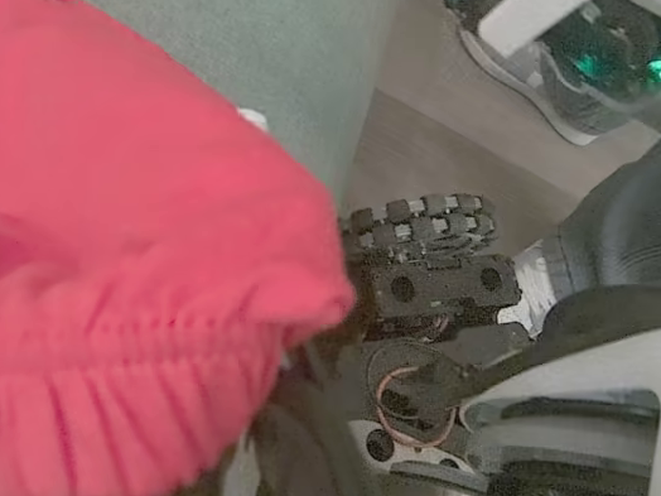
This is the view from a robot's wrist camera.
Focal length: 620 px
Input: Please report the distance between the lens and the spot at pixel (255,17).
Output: 352 millimetres
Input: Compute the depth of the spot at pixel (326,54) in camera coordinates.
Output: 373 millimetres
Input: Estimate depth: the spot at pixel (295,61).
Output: 362 millimetres
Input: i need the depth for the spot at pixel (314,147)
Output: 359 millimetres
